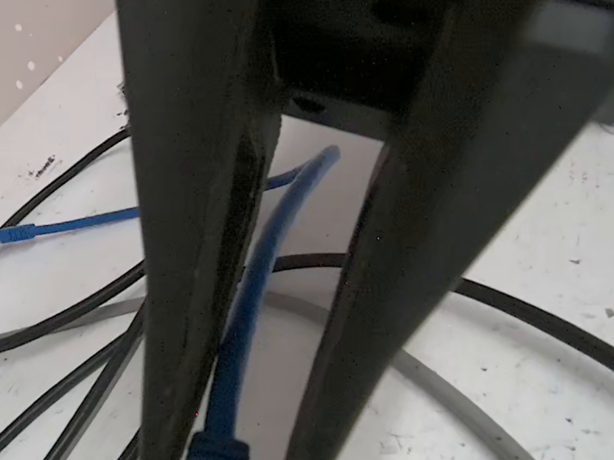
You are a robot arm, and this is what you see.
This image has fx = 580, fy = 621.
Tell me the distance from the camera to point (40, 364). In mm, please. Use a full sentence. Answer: The distance from the camera to point (40, 364) is 288 millimeters.
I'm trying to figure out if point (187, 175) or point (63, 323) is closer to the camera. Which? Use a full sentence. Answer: In the depth comparison of point (187, 175) and point (63, 323), the closer one is point (187, 175).
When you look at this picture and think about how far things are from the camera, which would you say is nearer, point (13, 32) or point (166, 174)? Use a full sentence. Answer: Checking point (13, 32) against point (166, 174), the one with less depth is point (166, 174).
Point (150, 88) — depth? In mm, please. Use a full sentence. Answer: The estimated depth of point (150, 88) from the camera is 79 millimeters.
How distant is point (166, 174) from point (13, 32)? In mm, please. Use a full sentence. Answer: The segment joining point (13, 32) and point (166, 174) has a length of 674 millimeters.
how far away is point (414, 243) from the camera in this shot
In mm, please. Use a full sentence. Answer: Looking through the camera, point (414, 243) is about 81 millimeters away.
